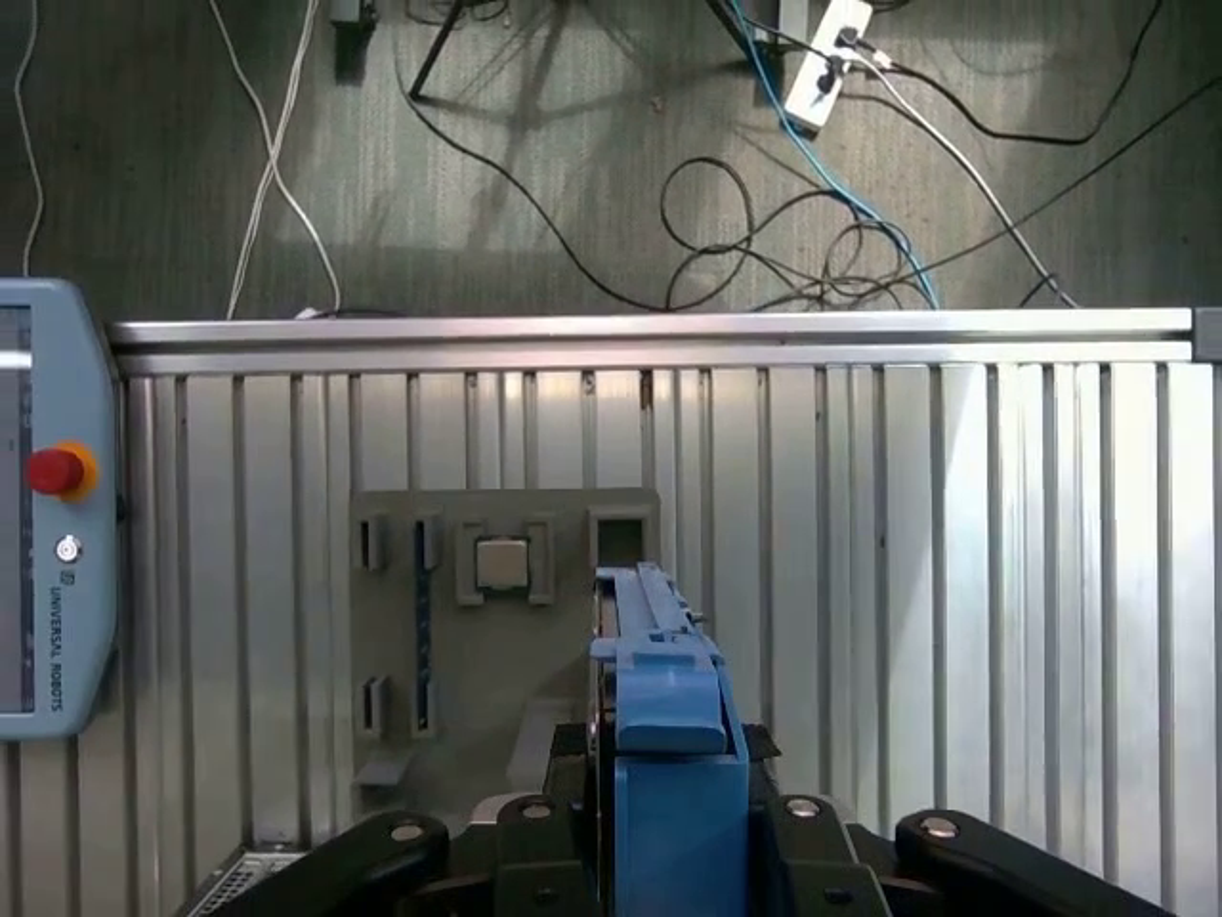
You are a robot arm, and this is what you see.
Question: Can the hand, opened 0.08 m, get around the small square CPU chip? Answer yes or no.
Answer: Yes

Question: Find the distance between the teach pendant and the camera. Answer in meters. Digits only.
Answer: 0.480

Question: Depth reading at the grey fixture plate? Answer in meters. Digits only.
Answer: 0.508

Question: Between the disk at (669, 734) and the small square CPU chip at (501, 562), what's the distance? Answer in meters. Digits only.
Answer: 0.387

